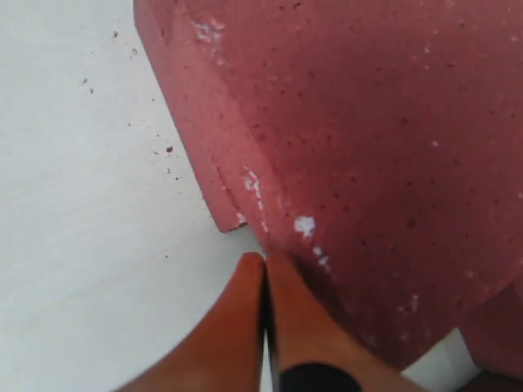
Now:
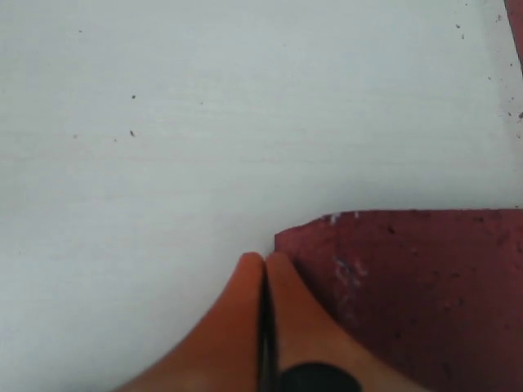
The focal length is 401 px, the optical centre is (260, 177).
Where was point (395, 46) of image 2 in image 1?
[19, 141]
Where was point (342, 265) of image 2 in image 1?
moved
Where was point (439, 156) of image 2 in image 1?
[85, 234]
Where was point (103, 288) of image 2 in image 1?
out of view
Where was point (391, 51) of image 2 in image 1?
[15, 148]
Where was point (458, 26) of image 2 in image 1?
[88, 92]
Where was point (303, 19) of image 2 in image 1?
out of view
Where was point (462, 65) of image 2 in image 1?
[99, 132]
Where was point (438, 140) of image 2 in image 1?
[82, 218]
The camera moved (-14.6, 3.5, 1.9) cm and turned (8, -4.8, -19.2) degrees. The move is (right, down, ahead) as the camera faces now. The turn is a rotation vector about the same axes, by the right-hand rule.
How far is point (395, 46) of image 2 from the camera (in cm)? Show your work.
Same point in image 1: (19, 141)
Lens distortion: small
With the camera's turn undone = (19, 141) rotated by (-8, 4.8, 19.2) degrees = (80, 129)
Shift in x = 80 − 395 = -315 px
Pixels from centre = 80 − 260 = -180 px
Depth = (focal length × move right − pixels from centre × move ahead) / shift = (401 × (-14.6) − (-180) × 1.9) / (-315) = (-5854.6 − (-342)) / (-315) = -5512.6 / (-315) = 17.5 cm
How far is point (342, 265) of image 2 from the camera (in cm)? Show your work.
Same point in image 1: it moved, so can't triangulate
Depth by eye ≈ 9.6 cm
